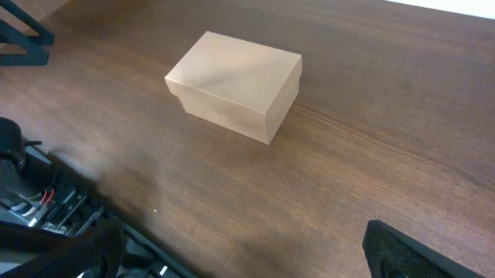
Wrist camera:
Compared with the fingertips, the box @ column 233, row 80 sits off to the side by 0.9 inches to the left.
Seen from the camera, the box lies at a depth of 16.1 inches.
